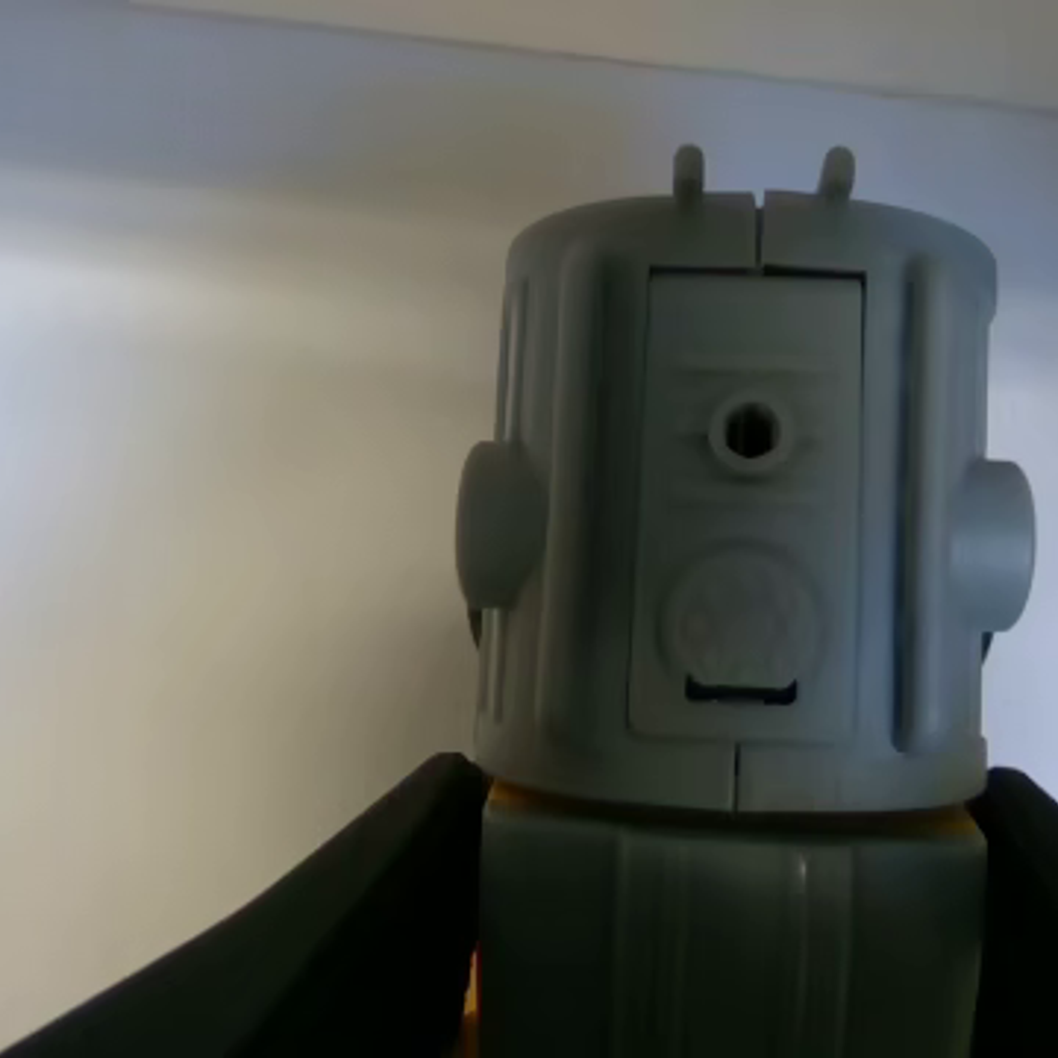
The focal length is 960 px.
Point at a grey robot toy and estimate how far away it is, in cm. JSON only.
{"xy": [739, 504], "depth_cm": 7.5}
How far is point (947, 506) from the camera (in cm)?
7.5
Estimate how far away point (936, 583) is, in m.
0.074
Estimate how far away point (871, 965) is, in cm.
7.2
